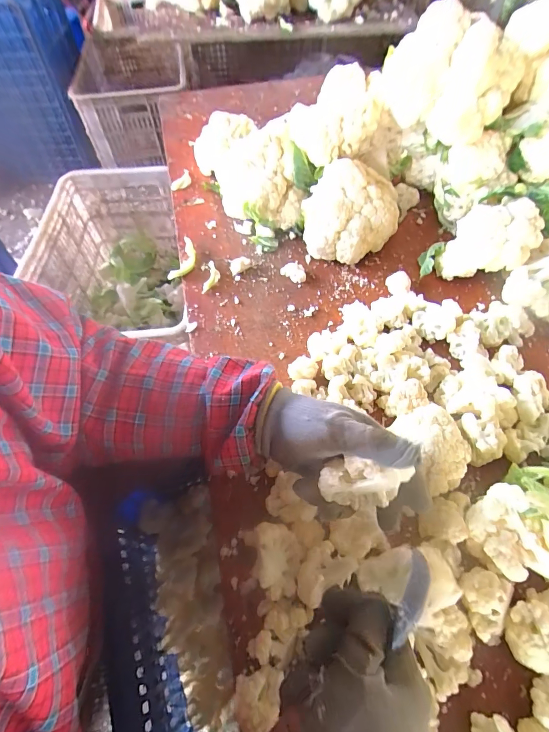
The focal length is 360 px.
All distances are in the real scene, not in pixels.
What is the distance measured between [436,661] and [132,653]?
33.2 centimetres

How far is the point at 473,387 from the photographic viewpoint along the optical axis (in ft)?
1.331

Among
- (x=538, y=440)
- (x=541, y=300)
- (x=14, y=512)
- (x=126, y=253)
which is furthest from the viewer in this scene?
(x=126, y=253)

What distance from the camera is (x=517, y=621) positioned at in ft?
0.980

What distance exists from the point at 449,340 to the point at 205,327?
1.090 ft

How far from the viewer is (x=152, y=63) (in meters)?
1.381

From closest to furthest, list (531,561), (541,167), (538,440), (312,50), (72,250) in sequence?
(531,561) → (538,440) → (541,167) → (72,250) → (312,50)

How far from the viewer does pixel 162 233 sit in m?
1.011

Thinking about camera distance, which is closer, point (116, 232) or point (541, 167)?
point (541, 167)

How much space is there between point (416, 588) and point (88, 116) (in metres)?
1.489

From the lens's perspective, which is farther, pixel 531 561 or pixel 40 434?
pixel 531 561

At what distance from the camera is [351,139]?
1.819ft

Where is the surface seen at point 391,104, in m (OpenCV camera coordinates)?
(0.183, -0.409, 0.567)

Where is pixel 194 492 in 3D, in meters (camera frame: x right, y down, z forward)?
(-0.130, 0.204, 0.587)

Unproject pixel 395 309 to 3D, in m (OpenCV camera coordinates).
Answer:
(0.165, -0.077, 0.495)

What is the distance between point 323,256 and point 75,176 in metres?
0.685

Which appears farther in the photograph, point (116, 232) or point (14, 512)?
point (116, 232)

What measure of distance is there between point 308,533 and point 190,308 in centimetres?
35.2

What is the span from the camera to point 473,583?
0.315 metres

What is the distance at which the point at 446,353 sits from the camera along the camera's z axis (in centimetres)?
48.6

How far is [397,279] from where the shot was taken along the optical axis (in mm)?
547

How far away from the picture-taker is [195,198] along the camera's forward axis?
69.0 cm

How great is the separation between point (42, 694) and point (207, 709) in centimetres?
42.9
